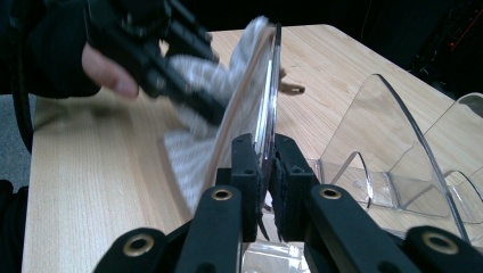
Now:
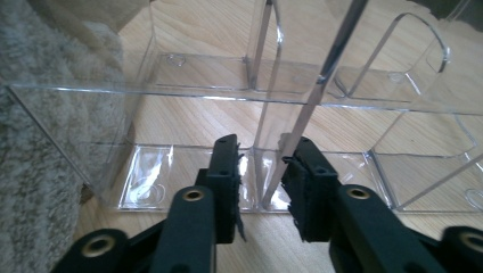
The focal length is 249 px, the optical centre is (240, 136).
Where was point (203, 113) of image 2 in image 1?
hidden
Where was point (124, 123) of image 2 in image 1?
hidden
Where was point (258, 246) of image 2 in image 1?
out of view
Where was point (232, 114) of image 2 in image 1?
hidden
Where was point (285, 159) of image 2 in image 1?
on the gripper
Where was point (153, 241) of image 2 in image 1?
on the gripper
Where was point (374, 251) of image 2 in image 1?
on the gripper
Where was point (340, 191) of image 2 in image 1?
on the gripper
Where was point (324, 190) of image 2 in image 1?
on the gripper
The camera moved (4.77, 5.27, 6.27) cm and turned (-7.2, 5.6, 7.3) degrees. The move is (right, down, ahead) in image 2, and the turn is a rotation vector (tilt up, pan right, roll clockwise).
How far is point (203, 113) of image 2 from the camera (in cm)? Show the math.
Same point in image 1: hidden, so can't triangulate
Depth ≈ 17.8 cm
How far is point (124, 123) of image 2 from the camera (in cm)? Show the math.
Same point in image 1: hidden, so can't triangulate
Depth ≈ 15.9 cm
